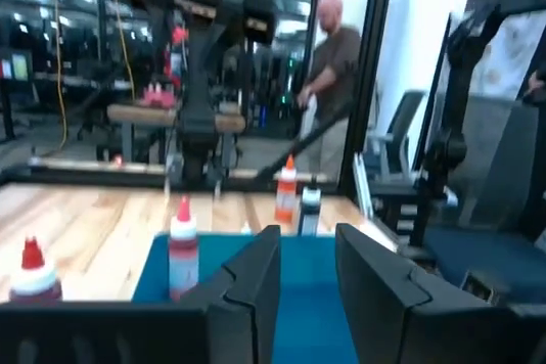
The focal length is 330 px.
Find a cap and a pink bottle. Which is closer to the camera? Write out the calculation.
Cap: at (31, 255), depth ≈ 25.3 cm
Pink bottle: at (183, 237), depth ≈ 35.6 cm
Depths: 25.3 < 35.6
Answer: cap
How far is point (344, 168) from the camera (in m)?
0.811
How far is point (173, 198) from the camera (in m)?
0.688
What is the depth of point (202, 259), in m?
0.415
